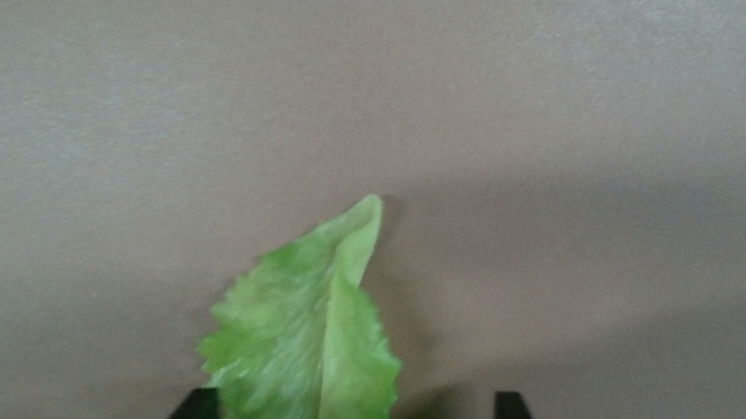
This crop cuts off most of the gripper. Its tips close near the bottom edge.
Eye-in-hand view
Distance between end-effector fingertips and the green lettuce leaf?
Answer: 3.1 cm.
